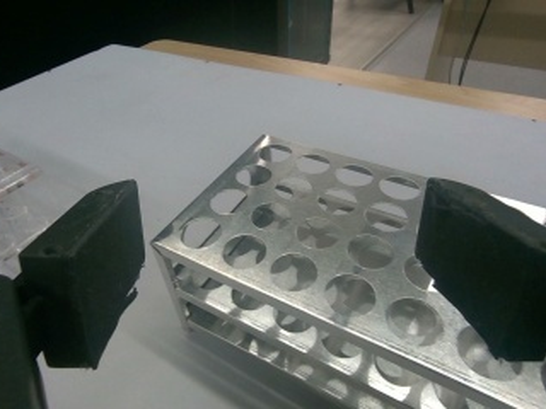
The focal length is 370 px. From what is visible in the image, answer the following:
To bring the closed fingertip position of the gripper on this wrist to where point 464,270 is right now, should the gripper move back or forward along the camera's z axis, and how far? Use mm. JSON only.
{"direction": "back", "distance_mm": 26}

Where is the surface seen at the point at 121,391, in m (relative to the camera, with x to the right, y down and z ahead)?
(-0.077, 0.095, 0.183)

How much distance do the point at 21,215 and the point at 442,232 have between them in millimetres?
259

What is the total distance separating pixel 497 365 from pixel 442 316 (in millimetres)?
20

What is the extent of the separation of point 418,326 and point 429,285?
0.061 ft

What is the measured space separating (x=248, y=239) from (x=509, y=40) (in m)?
1.50

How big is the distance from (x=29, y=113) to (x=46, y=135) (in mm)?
69

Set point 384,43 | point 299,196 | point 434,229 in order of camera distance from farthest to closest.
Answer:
point 384,43 → point 299,196 → point 434,229

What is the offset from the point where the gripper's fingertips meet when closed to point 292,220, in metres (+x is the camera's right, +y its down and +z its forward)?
(0.006, -0.001, 0.056)

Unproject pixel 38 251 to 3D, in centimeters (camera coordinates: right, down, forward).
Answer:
(-4.3, 0.9, 6.5)

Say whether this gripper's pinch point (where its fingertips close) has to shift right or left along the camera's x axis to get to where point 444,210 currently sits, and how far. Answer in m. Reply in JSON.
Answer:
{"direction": "right", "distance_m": 0.038}

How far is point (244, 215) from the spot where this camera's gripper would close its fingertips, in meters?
0.06

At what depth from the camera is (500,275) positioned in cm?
7.7

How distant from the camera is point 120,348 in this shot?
0.658ft

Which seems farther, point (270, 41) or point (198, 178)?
point (270, 41)

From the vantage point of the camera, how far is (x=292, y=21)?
62.69 inches

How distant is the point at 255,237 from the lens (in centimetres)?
16.2

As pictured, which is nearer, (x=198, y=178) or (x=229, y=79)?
(x=198, y=178)

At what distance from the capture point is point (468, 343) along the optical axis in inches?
4.87

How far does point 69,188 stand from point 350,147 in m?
0.25

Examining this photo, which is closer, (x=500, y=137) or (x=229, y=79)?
(x=500, y=137)

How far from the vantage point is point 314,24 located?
5.938 ft

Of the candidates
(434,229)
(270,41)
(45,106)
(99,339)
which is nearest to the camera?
(99,339)

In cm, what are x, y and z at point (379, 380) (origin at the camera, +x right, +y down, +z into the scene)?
(4.0, 6.6, 14.0)

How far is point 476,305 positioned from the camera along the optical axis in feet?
0.28

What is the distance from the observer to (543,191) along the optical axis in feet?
0.95

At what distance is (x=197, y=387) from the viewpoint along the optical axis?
0.18m
